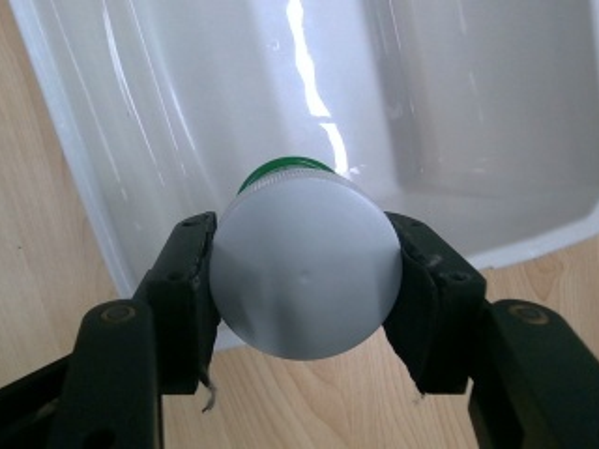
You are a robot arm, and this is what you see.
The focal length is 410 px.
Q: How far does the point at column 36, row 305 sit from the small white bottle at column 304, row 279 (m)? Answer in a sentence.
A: A string stretched from the small white bottle at column 304, row 279 to the point at column 36, row 305 would measure 0.241 m.
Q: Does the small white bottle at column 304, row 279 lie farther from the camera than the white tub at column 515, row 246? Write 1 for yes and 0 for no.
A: 0
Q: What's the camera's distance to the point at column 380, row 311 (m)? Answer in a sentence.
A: The point at column 380, row 311 is at a depth of 0.092 m.
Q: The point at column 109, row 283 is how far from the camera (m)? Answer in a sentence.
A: The z-distance from the camera to the point at column 109, row 283 is 0.256 m.
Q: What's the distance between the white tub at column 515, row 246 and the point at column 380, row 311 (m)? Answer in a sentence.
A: The distance of the white tub at column 515, row 246 from the point at column 380, row 311 is about 0.135 m.
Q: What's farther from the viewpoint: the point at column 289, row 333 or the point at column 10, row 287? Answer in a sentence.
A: Of the point at column 289, row 333 and the point at column 10, row 287, the one with the larger depth is the point at column 10, row 287.
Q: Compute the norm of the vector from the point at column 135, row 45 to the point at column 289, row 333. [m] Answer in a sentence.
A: As the crow flies, the point at column 135, row 45 to the point at column 289, row 333 is 0.214 m.
